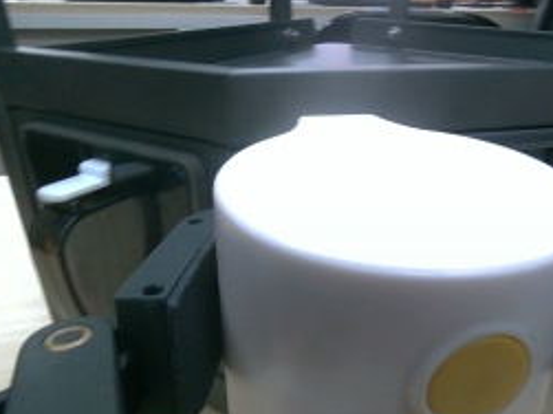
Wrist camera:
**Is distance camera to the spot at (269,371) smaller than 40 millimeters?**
no

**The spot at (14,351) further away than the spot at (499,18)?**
no

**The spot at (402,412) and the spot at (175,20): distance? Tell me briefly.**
The distance of the spot at (402,412) from the spot at (175,20) is about 1540 millimeters.

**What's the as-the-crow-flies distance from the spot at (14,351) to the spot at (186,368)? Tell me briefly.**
The distance from the spot at (14,351) to the spot at (186,368) is 228 millimeters.

